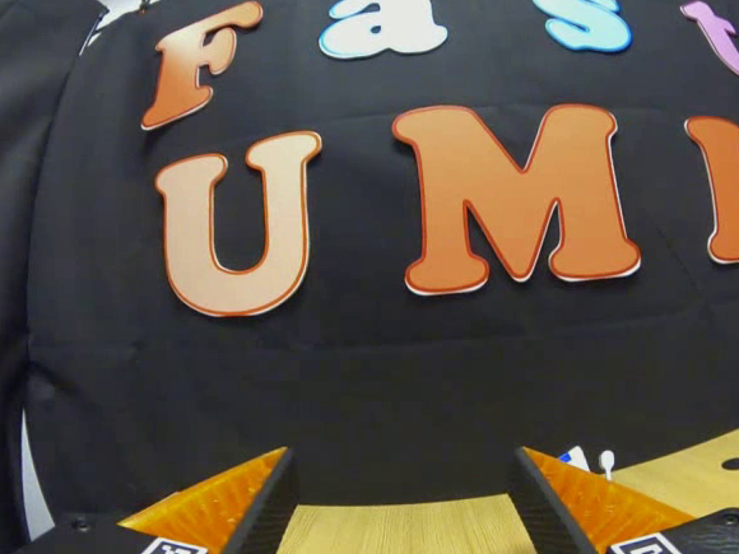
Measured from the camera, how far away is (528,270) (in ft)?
1.958

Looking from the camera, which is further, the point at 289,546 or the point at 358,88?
the point at 358,88

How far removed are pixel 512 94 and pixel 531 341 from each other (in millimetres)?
486

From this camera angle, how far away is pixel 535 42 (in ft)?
2.052

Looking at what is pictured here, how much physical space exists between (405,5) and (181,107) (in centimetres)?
52.1

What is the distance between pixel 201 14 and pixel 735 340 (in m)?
1.434

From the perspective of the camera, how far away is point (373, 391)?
0.618 m

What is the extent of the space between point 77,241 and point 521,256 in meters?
0.880

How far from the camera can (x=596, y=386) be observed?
0.576 m

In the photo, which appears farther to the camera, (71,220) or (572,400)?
(71,220)

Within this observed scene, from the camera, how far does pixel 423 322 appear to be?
0.614 metres

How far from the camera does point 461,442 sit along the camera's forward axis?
0.598m

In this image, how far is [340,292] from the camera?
63.1 cm

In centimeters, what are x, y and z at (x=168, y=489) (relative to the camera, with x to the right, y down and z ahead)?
(-42.0, 48.9, 65.5)

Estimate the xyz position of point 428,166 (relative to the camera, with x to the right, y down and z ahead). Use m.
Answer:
(0.092, -0.201, 0.621)

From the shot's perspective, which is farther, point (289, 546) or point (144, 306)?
point (144, 306)

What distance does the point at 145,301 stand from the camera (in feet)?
2.224

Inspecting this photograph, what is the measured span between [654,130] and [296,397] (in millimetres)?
857

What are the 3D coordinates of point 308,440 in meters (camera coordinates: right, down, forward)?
(-0.105, 0.309, 0.628)

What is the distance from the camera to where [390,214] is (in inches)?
24.77

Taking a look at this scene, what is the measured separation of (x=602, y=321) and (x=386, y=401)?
1.244 ft
